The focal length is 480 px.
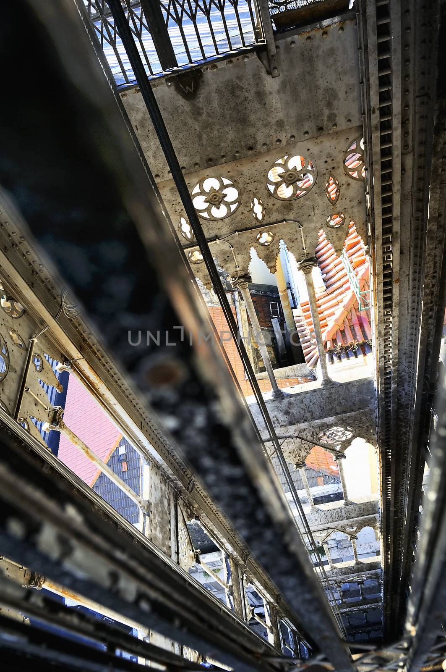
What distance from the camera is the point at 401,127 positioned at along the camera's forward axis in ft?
15.3

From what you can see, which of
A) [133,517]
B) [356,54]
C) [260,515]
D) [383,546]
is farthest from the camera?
[133,517]

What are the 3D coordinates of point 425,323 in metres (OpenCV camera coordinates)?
(2.48, -0.16, 5.88)

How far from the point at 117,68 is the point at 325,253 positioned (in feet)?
42.7

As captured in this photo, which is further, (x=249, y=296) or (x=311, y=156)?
(x=249, y=296)

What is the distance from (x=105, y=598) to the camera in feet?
2.69

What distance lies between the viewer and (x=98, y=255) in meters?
0.62

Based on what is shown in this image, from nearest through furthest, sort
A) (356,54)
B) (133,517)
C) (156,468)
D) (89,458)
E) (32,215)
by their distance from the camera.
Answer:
(32,215) < (356,54) < (89,458) < (156,468) < (133,517)

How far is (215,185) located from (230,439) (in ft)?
15.8

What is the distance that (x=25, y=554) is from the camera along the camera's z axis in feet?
2.16

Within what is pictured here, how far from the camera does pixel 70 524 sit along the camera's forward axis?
688 millimetres

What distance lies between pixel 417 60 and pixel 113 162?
469cm

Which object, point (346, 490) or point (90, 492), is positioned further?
point (346, 490)

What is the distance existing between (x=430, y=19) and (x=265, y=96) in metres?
1.55

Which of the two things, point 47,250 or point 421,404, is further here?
point 421,404

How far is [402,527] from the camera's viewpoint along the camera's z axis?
880 cm

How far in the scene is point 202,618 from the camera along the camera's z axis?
43.6 inches

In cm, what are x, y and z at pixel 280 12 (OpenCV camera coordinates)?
(55, -312, 463)

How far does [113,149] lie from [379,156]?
4806 millimetres

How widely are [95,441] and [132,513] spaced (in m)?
8.12

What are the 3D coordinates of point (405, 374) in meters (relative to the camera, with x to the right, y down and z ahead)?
(2.50, 0.53, 6.57)

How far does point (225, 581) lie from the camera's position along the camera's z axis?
912cm

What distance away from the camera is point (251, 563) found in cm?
896
